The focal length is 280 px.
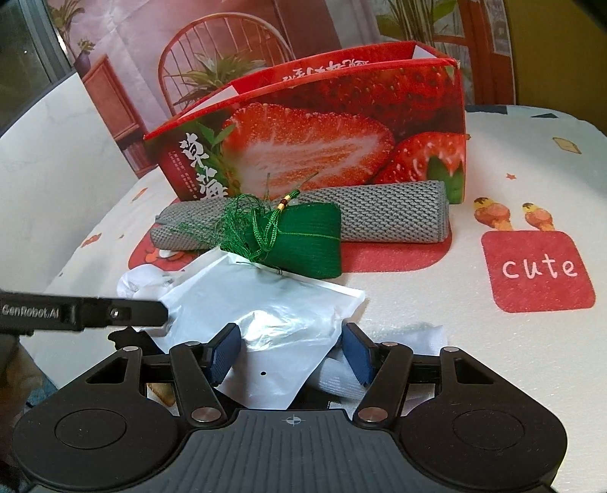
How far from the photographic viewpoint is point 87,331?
0.274m

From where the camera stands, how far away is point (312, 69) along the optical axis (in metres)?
0.348

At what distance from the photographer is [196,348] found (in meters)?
0.097

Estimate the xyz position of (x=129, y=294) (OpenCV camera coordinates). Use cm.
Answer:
(-14.9, 2.7, 23.1)

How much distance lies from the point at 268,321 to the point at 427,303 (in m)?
0.104

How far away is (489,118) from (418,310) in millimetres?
377

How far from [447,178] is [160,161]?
289mm

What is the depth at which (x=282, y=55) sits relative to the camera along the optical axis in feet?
1.728

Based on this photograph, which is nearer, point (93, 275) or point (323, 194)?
point (323, 194)

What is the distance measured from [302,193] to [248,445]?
22.4cm

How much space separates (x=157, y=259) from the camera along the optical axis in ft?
1.048

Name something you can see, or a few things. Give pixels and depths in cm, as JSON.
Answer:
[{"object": "desk", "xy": [493, 360], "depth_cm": 12.6}, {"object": "strawberry box", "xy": [323, 129], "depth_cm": 20.6}, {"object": "cartoon-print table", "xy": [512, 159], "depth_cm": 23.7}]

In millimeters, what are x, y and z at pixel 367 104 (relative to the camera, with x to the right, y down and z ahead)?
(57, -119, 180)

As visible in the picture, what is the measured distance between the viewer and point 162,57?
56.8 cm

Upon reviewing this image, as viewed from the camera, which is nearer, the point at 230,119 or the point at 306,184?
the point at 230,119

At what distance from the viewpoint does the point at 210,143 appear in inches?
9.61

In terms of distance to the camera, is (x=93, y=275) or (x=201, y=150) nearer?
(x=201, y=150)

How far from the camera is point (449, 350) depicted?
0.082m
